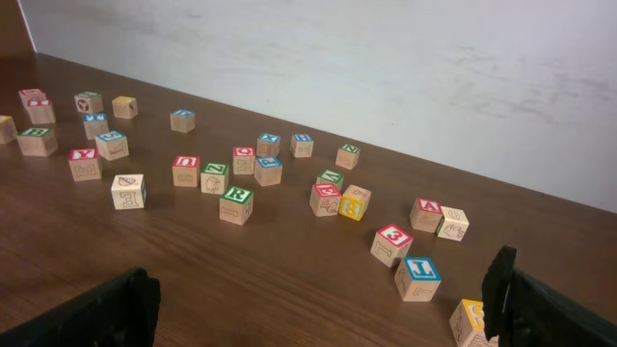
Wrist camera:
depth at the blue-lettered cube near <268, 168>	43 cm
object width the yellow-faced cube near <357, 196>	3 cm
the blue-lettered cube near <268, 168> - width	4 cm
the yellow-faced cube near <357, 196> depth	40 cm
